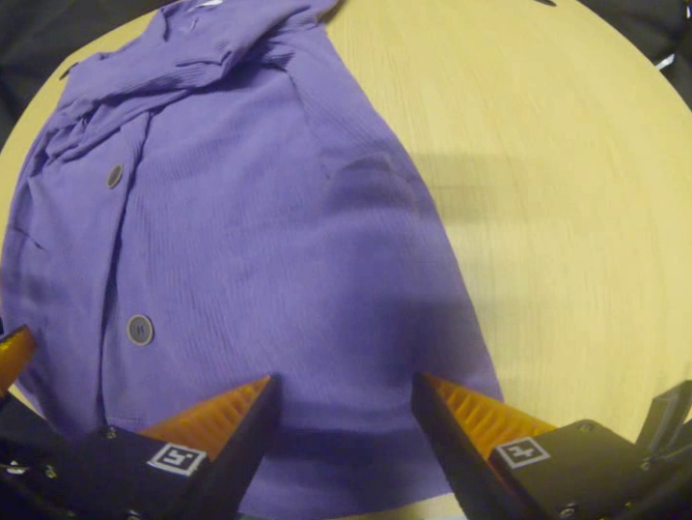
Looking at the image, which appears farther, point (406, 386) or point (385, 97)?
point (385, 97)

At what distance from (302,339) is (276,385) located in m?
0.029

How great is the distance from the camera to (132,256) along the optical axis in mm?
163

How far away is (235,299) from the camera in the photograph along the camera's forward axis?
0.496 ft

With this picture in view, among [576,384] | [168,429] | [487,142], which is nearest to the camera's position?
[168,429]

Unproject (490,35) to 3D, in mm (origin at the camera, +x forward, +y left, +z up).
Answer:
(194, -137, 237)

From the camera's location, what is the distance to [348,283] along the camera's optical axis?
0.141m

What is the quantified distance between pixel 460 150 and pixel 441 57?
0.361 feet

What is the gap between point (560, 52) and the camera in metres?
0.183

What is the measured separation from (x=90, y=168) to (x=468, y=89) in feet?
1.021

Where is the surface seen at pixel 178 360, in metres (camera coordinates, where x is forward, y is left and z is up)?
(0.144, 0.091, -0.063)

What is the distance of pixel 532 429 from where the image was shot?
0.081 meters

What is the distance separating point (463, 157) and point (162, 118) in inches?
8.88

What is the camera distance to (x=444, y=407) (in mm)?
106

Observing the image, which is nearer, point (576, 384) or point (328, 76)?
point (576, 384)

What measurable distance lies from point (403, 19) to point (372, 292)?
289 mm

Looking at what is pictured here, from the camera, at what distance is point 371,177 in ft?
0.476

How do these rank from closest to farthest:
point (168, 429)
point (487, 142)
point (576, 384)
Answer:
point (168, 429)
point (576, 384)
point (487, 142)

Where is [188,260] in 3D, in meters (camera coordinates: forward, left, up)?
(0.159, 0.089, -0.001)

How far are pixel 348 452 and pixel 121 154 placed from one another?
0.273m

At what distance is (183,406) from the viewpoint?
0.137 m

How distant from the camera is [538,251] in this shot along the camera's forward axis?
0.146m
